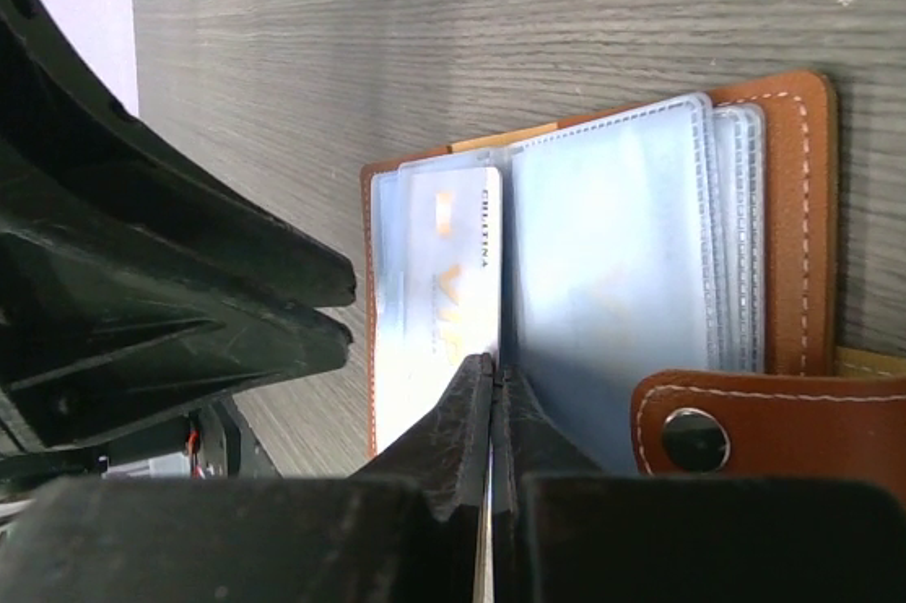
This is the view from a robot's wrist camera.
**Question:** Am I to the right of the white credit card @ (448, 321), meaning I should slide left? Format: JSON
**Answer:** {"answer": true}

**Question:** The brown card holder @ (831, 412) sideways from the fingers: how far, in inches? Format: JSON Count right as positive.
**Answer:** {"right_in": 1.8}

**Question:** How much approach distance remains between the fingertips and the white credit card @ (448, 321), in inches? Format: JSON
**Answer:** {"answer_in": 0.9}

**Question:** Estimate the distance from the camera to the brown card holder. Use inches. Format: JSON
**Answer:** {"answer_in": 3.2}

